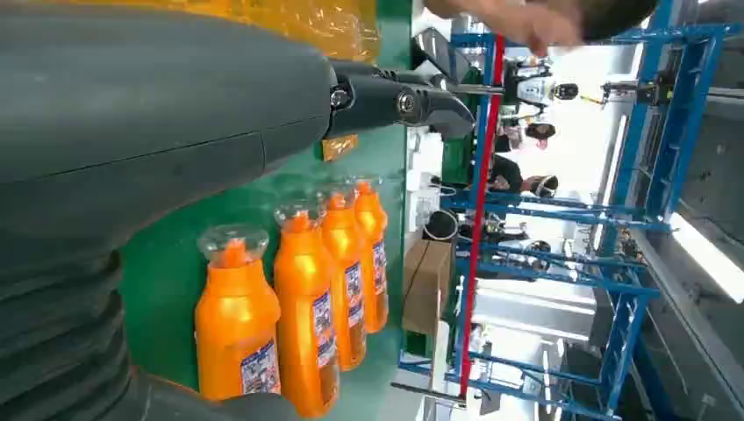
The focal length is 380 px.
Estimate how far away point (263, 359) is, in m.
0.37
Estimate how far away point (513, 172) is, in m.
3.04
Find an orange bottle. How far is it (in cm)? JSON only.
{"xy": [252, 341], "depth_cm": 35.1}
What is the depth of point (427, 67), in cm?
100.2
